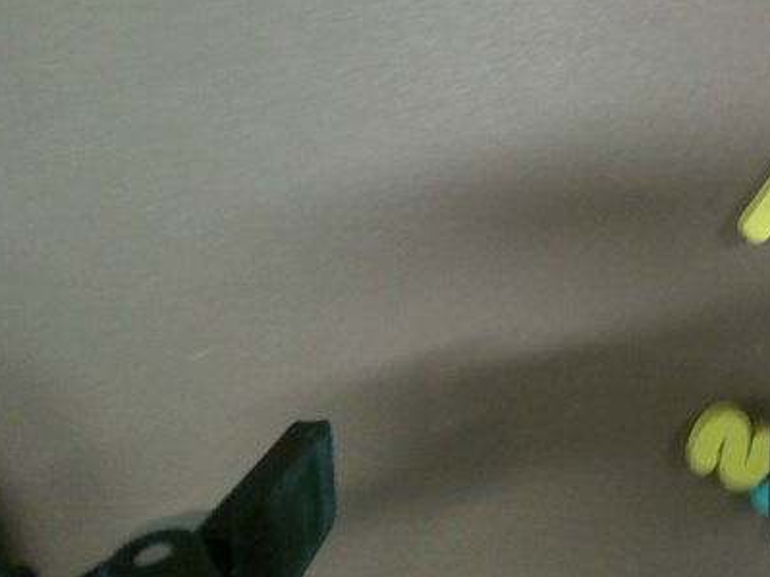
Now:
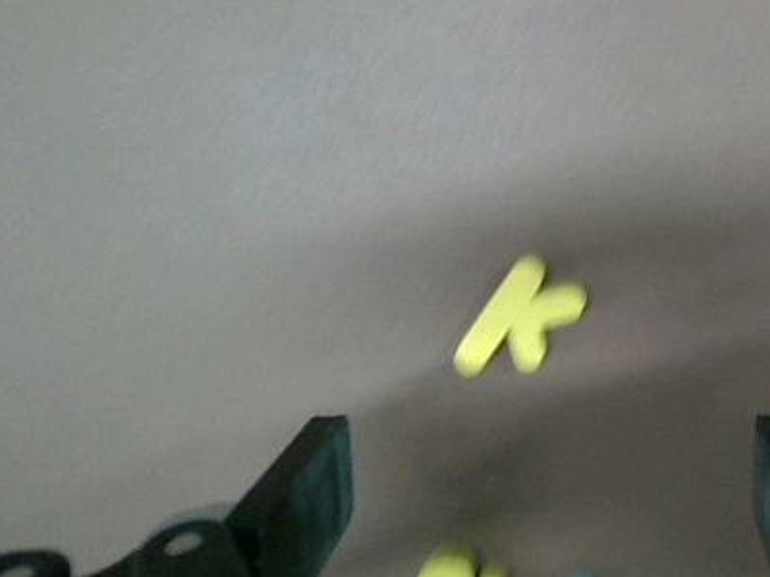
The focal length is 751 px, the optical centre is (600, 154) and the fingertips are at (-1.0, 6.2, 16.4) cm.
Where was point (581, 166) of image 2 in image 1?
out of view
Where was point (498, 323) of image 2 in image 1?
out of view
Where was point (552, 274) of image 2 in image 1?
out of view
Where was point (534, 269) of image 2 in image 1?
out of view
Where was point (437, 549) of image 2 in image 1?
[715, 403]
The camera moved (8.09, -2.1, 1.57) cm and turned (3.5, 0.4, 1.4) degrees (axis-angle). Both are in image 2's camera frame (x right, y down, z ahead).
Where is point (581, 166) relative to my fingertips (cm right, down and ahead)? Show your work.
In image 1: out of view, so can't triangulate
Depth ≈ 21.0 cm
Right of the camera = (x − centre x) × depth ÷ focal length = (581 − 600) × 21.0 ÷ 751 = -0.5 cm
Down from the camera = (y − centre y) × depth ÷ focal length = (166 − 154) × 21.0 ÷ 751 = 0.3 cm
From the fingertips = (right, down, depth) − fingertips = (-0.5, 0.3, 21.0) − (-1.0, 6.2, 16.4) = (0.5, -5.9, 4.6) cm
Would the fingertips close on that exact spot? no
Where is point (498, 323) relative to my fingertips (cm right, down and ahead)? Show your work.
In image 1: out of view, so can't triangulate
Depth ≈ 20.4 cm
Right of the camera = (x − centre x) × depth ÷ focal length = (498 − 600) × 20.4 ÷ 751 = -2.8 cm
Down from the camera = (y − centre y) × depth ÷ focal length = (323 − 154) × 20.4 ÷ 751 = 4.6 cm
From the fingertips = (right, down, depth) − fingertips = (-2.8, 4.6, 20.4) − (-1.0, 6.2, 16.4) = (-1.8, -1.6, 4.0) cm
Would the fingertips close on that exact spot? no
